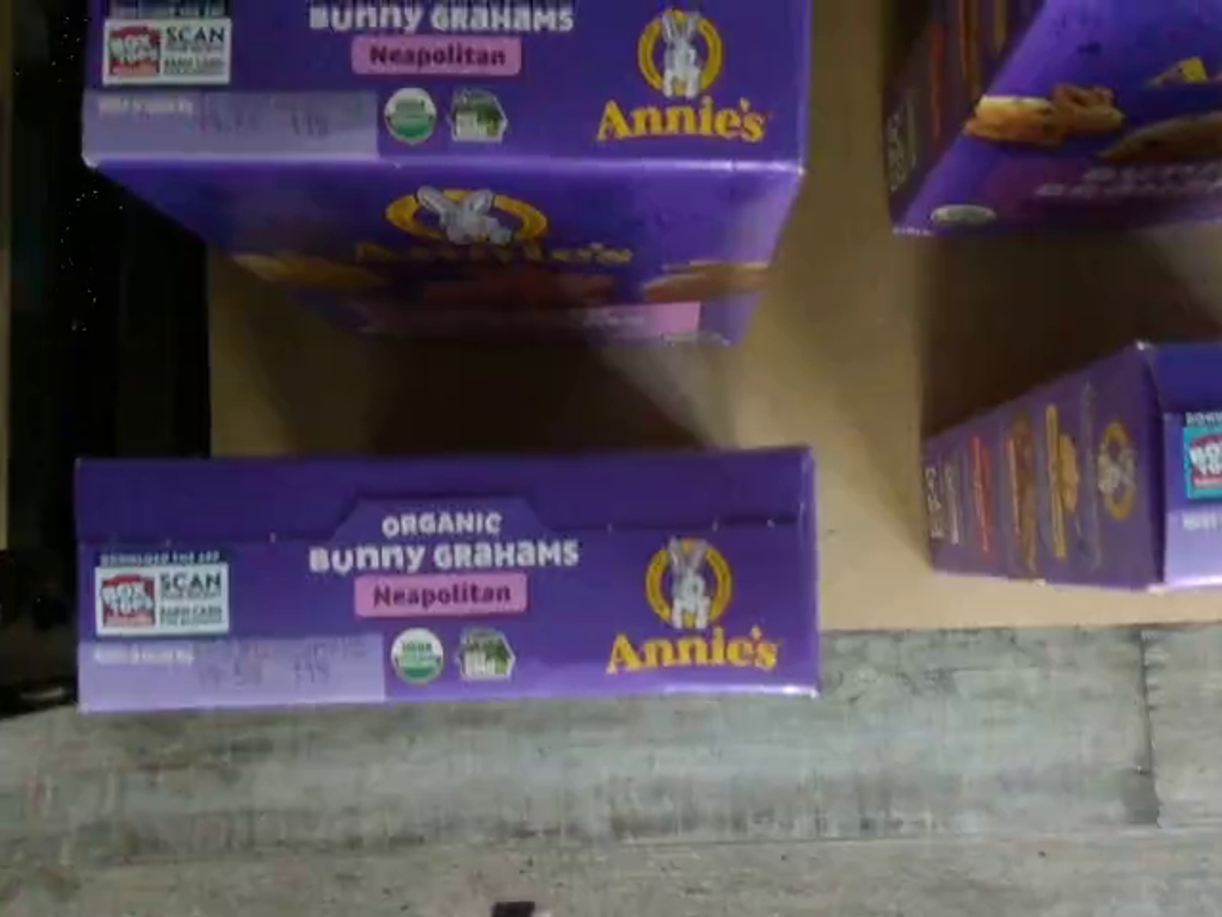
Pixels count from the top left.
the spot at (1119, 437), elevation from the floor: 26 centimeters
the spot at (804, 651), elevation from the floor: 27 centimeters
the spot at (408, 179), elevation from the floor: 27 centimeters
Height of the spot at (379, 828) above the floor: 0 centimeters
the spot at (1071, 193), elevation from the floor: 12 centimeters
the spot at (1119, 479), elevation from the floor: 26 centimeters
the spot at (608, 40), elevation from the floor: 28 centimeters
